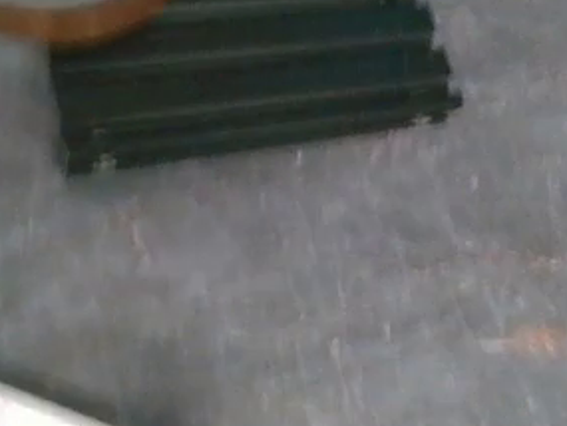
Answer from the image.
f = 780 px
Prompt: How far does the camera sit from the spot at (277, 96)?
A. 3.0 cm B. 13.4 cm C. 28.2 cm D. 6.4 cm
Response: C. 28.2 cm

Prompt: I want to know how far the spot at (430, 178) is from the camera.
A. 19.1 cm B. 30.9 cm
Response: B. 30.9 cm

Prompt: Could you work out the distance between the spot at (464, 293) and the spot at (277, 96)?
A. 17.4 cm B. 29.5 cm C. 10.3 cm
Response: C. 10.3 cm

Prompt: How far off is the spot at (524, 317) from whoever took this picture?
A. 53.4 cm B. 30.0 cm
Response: B. 30.0 cm

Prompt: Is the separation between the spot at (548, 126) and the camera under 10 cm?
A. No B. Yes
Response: A. No

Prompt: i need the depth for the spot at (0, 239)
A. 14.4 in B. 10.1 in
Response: B. 10.1 in

